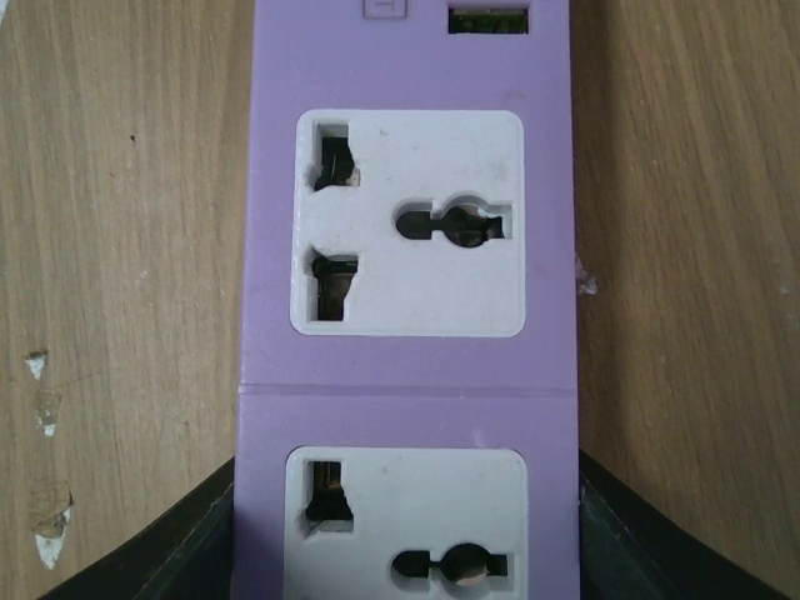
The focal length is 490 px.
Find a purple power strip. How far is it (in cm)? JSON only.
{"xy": [315, 390], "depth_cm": 6.8}
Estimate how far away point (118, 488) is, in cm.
10.2
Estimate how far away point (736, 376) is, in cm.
9.9
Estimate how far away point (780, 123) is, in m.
0.10
